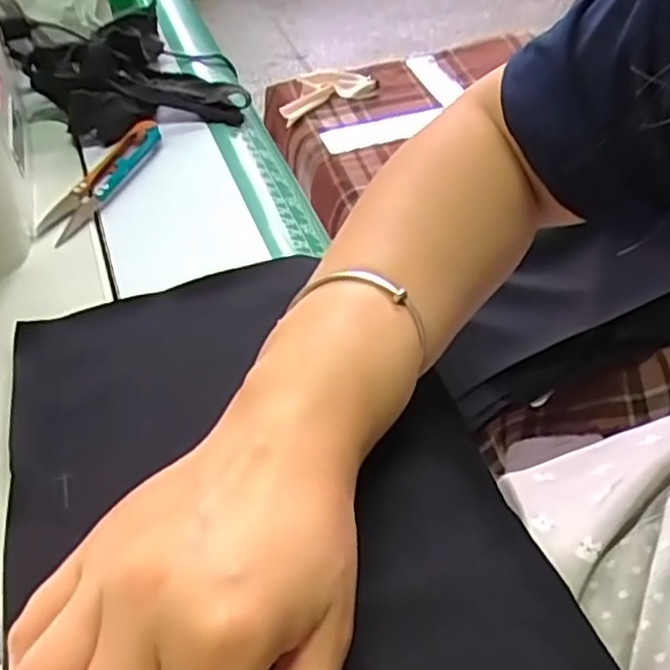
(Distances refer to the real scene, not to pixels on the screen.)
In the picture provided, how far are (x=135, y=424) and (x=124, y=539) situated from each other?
8.7 cm

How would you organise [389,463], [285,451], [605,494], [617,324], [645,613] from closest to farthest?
[285,451] < [389,463] < [645,613] < [605,494] < [617,324]

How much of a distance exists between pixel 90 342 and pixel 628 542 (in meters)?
0.311

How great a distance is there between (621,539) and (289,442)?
0.261 m

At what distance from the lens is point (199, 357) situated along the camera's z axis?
0.311 meters

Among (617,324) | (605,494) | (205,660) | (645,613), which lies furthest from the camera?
(617,324)

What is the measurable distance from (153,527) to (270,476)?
0.038 m

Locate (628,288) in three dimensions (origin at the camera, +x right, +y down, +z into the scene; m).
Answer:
(0.270, -0.043, 0.638)

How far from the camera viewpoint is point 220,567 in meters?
0.193

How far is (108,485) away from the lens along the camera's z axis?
0.891 feet

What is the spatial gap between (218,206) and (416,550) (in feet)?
0.904

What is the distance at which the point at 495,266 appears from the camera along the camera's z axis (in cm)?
31.1

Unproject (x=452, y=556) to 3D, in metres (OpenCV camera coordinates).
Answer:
(0.041, 0.078, 0.247)

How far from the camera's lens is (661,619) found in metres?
0.366

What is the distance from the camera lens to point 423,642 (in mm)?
225

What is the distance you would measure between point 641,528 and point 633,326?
11.07 inches

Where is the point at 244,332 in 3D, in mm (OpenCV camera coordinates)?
(-41, -1, 320)

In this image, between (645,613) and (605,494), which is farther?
(605,494)

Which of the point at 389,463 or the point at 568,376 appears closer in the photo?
the point at 389,463

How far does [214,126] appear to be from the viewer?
42.2 cm

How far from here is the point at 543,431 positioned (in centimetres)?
66.5

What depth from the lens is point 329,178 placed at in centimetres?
86.6
